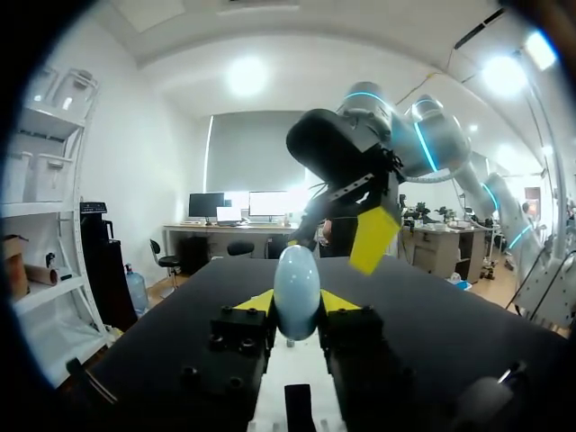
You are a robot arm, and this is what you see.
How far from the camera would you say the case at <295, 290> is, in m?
about 0.102 meters
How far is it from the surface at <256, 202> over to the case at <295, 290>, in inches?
about 92.1 inches
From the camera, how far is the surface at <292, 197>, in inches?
about 100.8 inches
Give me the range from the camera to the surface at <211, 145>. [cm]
about 260.1 centimeters
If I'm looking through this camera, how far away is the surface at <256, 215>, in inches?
about 93.6 inches
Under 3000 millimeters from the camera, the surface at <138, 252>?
yes
